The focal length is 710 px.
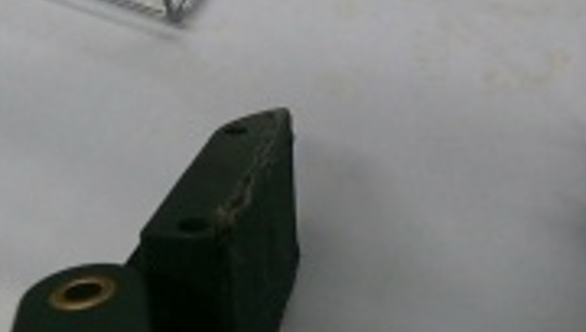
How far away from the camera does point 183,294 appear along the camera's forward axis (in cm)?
7.1

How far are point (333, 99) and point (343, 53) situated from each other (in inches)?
0.40

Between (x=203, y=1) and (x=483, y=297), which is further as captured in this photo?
(x=203, y=1)

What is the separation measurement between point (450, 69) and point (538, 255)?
3.9cm

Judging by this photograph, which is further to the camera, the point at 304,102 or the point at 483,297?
the point at 304,102

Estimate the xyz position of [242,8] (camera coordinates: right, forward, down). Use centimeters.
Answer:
(-0.9, 14.2, -3.1)

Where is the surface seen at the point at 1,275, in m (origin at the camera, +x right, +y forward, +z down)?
(-0.044, 0.118, 0.017)

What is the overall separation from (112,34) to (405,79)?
0.06 meters

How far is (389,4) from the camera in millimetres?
138

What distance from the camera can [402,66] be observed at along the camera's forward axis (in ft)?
0.43

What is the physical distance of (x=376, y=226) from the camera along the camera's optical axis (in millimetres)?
117

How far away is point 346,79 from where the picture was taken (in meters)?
0.13

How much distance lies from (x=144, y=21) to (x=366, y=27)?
0.04 meters

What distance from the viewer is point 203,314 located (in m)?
0.07

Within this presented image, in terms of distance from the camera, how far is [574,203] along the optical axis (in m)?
0.11

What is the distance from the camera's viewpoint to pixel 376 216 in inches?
4.63

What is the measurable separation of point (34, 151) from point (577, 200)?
0.307 ft

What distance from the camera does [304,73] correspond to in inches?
5.23

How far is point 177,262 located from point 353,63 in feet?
0.24

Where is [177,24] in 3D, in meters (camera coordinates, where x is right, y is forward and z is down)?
(-0.022, 0.142, -0.028)
